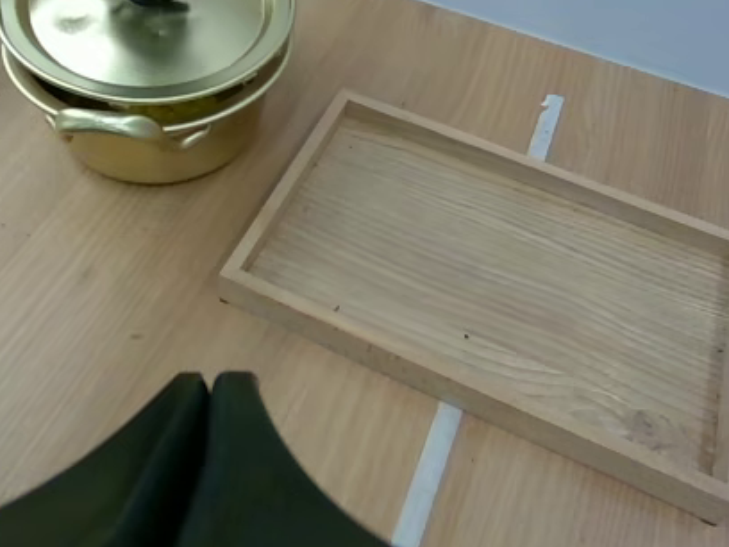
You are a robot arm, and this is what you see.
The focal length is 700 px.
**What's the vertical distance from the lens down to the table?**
32.9 cm

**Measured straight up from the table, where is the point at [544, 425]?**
2.0 cm

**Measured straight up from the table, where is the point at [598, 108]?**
0.0 cm

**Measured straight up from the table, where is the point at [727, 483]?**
2.5 cm

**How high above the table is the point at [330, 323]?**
2.3 cm

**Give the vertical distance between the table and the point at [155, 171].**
2.0 cm

